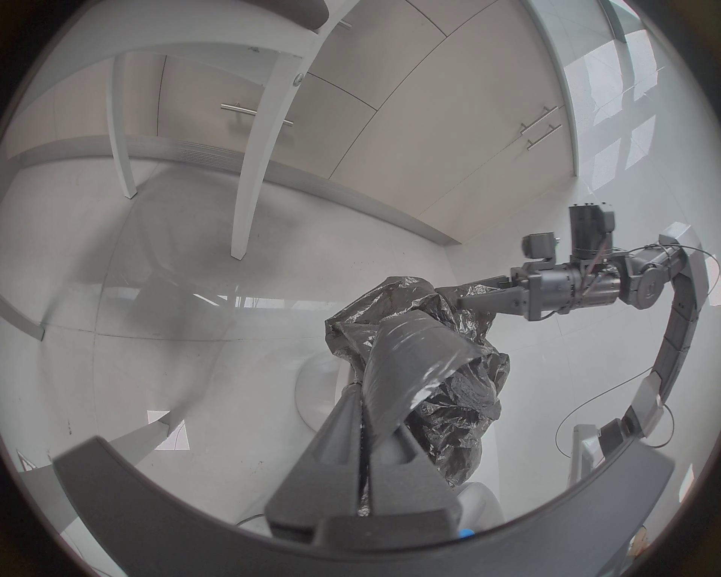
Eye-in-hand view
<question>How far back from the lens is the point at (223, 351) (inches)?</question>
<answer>11.9 in</answer>
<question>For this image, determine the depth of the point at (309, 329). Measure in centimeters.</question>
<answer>42.1 cm</answer>
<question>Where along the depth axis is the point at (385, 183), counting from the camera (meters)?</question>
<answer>0.538 m</answer>
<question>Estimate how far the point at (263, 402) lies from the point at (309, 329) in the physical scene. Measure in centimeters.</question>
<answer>17.8 cm</answer>
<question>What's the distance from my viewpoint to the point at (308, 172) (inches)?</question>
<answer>18.1 in</answer>
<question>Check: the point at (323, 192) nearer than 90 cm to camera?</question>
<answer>Yep</answer>
